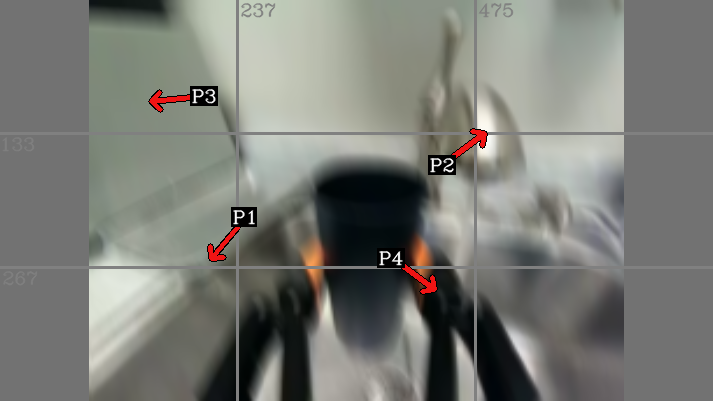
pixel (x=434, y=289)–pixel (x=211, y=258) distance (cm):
27.7
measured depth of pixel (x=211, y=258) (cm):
26.8
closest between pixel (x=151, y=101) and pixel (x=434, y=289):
pixel (x=434, y=289)
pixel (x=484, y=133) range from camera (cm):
13.4
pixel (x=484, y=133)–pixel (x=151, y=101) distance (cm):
52.2
